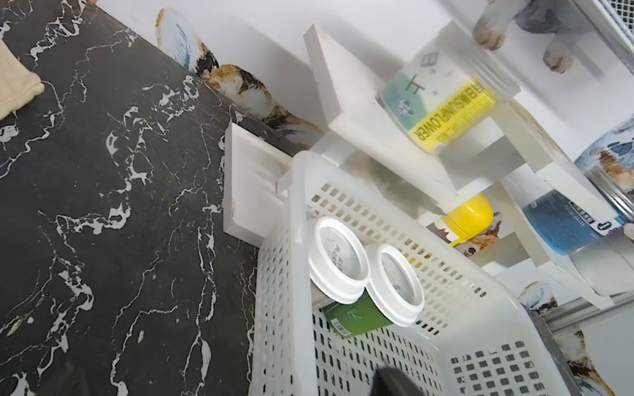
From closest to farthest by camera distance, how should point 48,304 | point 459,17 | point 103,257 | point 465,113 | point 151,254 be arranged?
point 48,304, point 103,257, point 151,254, point 465,113, point 459,17

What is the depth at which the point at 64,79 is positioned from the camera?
1.084ft

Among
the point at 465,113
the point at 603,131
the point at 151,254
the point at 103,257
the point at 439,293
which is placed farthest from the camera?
the point at 603,131

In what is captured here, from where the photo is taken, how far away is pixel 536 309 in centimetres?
93.7

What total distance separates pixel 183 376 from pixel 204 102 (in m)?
0.31

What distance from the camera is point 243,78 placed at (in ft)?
1.77

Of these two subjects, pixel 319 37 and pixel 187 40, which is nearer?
pixel 319 37

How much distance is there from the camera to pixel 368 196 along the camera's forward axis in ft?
1.29

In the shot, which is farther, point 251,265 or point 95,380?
point 251,265

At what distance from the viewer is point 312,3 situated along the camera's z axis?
0.49 meters

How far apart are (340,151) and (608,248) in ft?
1.06

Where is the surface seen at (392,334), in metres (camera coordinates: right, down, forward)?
(0.076, 0.138, 0.474)

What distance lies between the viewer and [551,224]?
52.1cm

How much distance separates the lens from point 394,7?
50.3 centimetres

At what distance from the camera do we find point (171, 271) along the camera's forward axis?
31.2 cm

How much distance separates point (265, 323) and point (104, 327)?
12.7 cm

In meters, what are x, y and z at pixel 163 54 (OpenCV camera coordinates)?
(-0.199, -0.173, 0.471)

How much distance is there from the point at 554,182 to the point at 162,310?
339 millimetres

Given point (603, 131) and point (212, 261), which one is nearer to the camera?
point (212, 261)

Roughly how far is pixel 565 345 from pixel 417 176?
73.4cm

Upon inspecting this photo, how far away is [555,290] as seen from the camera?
0.90 metres

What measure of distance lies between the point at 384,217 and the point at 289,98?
0.795ft

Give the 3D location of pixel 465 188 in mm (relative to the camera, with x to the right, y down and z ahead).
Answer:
(156, -12, 483)
